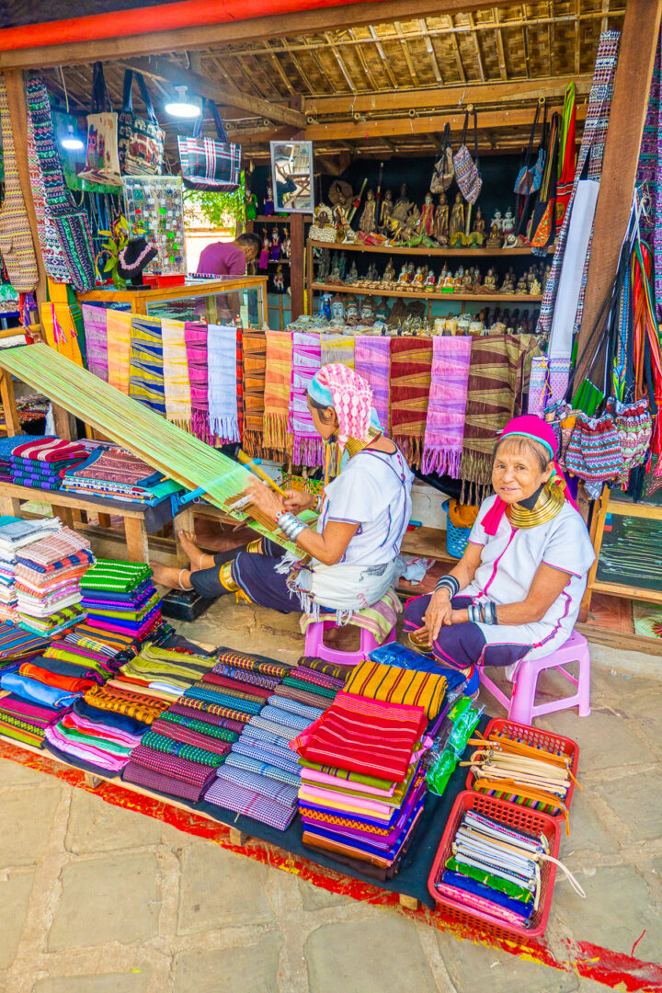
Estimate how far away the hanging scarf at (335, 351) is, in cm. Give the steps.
Edges: (350, 335), (351, 368)
Physical size: about 16.5 cm
Size in pixels = sqrt((351 - 350)^2 + (368 - 335)^2) = 33 px
Focal length: about 640 px
Depth = focal length * physical size / size in pixels = 640 * 16.5 / 33 = 320.0 cm
